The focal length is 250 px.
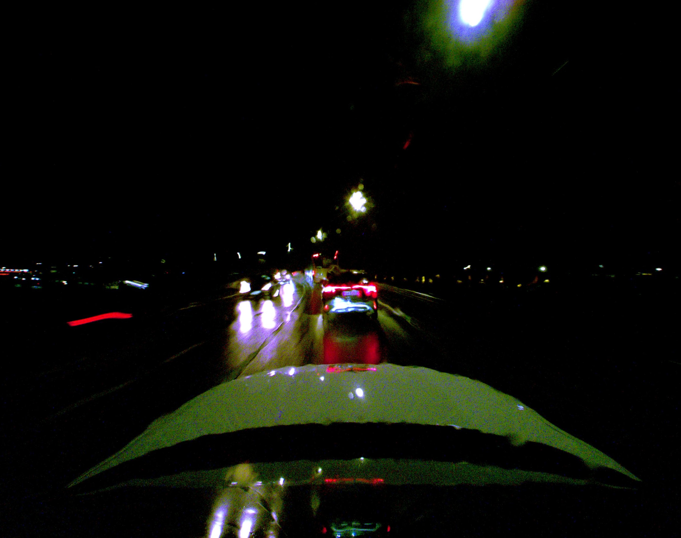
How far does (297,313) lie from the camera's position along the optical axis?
9.00 meters

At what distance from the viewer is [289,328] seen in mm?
6721

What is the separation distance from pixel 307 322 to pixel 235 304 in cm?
606

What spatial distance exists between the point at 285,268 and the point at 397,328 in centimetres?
2801

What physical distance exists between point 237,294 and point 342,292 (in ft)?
40.3

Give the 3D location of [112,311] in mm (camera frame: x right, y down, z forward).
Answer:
(-4054, 758, 4441)

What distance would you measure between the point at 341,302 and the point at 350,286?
48 centimetres

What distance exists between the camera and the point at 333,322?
21.9ft

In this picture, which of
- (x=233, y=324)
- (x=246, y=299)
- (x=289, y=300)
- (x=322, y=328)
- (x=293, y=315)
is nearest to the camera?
(x=322, y=328)

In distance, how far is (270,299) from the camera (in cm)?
1527

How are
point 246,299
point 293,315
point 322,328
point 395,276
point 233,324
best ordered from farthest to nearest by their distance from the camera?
point 395,276, point 246,299, point 293,315, point 233,324, point 322,328

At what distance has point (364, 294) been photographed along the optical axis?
6.96 m

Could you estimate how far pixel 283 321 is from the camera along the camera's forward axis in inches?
304

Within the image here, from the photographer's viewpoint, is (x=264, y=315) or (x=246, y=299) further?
(x=246, y=299)

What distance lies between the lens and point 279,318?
811cm

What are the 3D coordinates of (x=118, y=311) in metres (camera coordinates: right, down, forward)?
(-4.10, 0.78, 4.61)

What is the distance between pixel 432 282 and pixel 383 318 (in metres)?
8.22

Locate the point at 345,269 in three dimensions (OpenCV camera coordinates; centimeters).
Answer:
(0, 5, 702)

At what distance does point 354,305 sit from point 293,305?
498 cm

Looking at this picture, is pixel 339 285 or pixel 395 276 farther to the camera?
pixel 395 276

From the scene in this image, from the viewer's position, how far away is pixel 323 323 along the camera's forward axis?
678 cm

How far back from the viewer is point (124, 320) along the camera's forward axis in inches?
182
